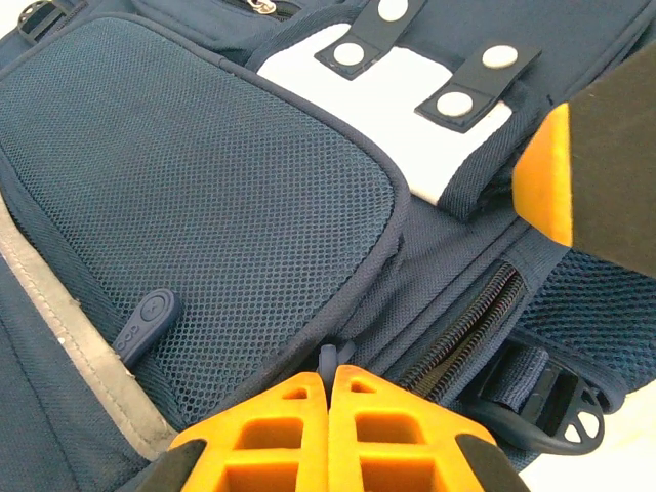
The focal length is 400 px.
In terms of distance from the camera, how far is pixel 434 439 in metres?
0.062

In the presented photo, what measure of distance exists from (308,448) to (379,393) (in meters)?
0.022

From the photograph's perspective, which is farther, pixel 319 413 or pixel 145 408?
pixel 145 408

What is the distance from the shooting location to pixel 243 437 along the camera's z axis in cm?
6.8

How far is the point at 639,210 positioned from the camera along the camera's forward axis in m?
0.074

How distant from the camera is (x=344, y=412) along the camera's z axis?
0.071 metres

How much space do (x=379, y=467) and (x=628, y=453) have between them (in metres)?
0.198

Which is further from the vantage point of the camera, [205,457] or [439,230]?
[439,230]

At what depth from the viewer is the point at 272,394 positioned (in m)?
0.079

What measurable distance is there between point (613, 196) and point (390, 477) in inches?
2.60

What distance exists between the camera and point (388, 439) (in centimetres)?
7.4

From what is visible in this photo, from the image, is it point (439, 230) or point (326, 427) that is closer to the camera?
point (326, 427)

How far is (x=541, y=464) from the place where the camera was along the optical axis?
188 mm

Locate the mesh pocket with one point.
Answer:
[205, 205]

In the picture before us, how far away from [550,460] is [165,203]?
205mm

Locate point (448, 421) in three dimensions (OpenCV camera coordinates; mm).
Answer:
(21, 30, 67)

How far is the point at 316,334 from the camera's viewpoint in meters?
0.106

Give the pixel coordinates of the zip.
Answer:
(461, 323)

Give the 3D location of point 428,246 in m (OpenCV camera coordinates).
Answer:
(0.032, 0.000, 0.123)
